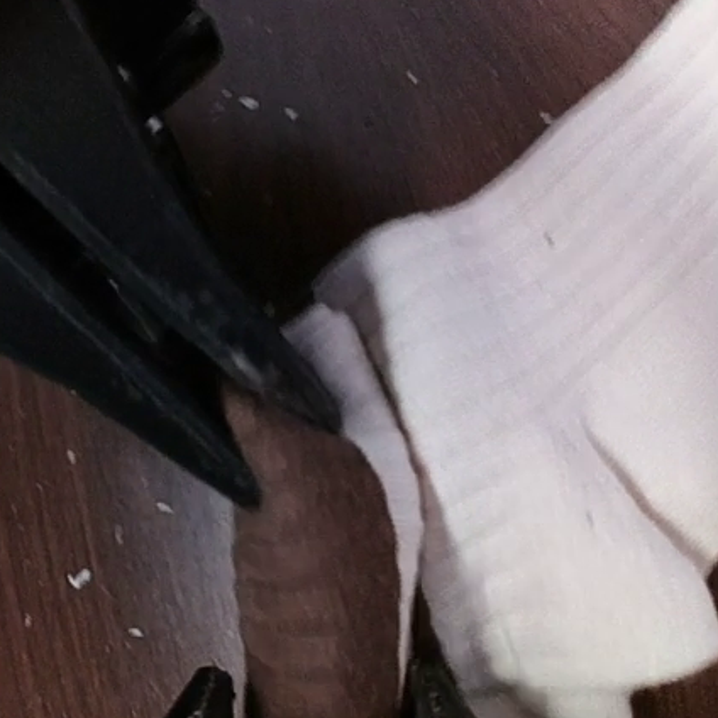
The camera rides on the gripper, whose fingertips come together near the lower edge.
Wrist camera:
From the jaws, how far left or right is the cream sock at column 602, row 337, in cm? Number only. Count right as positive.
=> 5.2
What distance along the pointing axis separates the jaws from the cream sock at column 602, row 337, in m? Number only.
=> 0.027
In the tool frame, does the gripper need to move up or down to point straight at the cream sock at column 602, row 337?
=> up
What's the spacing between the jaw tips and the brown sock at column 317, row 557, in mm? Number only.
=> 34
